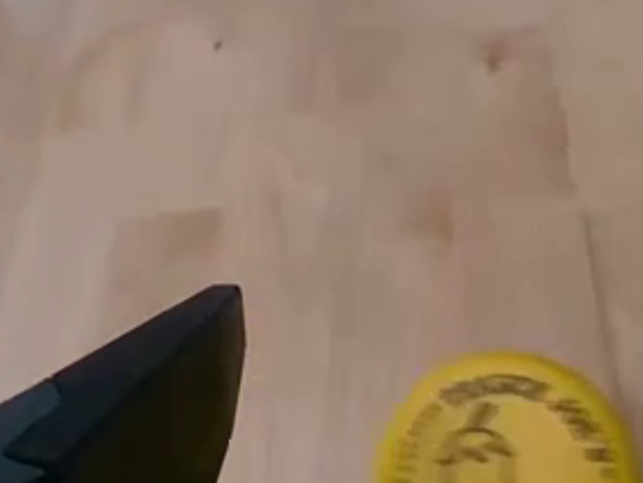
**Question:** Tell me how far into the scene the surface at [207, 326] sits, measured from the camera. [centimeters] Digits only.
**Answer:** 9.0

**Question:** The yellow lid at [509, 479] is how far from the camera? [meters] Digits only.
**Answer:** 0.127

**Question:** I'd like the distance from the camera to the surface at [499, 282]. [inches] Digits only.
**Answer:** 10.3

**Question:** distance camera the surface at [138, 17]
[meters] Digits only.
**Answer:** 0.381

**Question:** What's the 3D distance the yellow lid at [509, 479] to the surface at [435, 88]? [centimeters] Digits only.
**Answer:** 21.4

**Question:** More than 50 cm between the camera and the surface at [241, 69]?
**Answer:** no

